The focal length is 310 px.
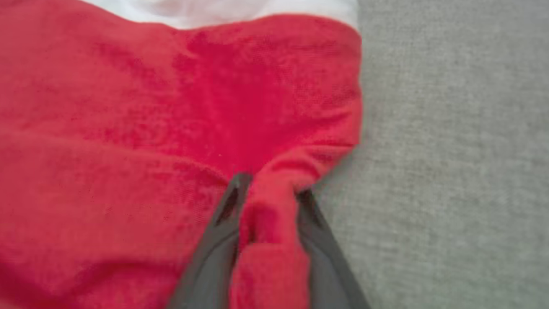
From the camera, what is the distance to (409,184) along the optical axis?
0.292ft

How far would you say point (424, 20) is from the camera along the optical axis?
0.453 ft

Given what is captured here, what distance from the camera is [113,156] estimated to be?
0.090 metres

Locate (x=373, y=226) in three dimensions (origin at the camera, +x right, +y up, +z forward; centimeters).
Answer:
(2.7, -2.0, 8.3)

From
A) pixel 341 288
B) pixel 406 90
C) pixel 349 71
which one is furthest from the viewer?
pixel 406 90

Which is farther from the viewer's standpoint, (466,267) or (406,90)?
(406,90)

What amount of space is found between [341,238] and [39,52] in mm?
116

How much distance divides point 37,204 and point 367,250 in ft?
0.295

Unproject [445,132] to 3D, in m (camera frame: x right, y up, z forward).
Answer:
(0.055, 0.007, 0.098)

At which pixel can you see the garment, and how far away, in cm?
(93, 132), 9.4 cm

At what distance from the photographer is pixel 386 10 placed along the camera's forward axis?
0.485 ft

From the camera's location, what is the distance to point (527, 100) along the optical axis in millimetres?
102

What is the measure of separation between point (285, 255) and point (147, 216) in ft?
0.132

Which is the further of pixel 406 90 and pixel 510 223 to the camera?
pixel 406 90

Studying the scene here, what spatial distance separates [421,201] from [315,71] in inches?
1.88

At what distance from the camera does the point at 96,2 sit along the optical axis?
0.115 metres

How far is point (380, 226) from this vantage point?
3.25 inches

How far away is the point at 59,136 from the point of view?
0.091m
